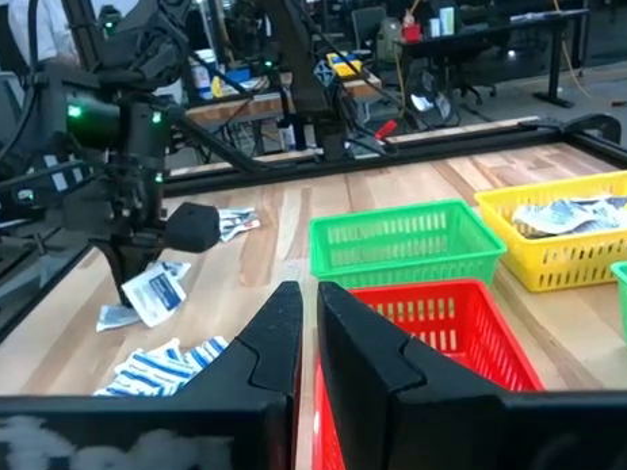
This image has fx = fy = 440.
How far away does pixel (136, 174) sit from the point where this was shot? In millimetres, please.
roughly 393 millimetres
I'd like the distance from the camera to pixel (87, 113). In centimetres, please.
roughly 37 centimetres
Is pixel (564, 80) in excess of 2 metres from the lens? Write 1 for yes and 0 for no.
1
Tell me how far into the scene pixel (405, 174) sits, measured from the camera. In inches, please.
roughly 28 inches
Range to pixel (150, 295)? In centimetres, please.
roughly 43 centimetres
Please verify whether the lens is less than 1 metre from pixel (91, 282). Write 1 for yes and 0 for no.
1
